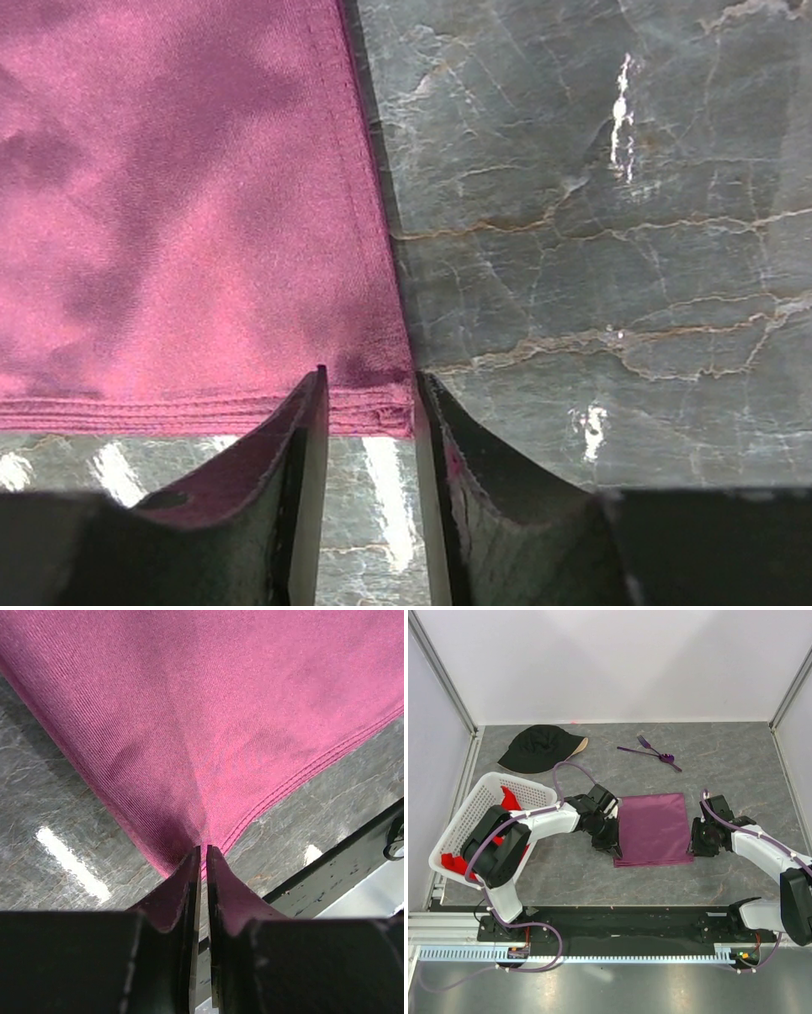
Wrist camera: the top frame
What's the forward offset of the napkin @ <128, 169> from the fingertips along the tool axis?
That'd be 4.2 centimetres.
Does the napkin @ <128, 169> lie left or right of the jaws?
It's left for the napkin @ <128, 169>.
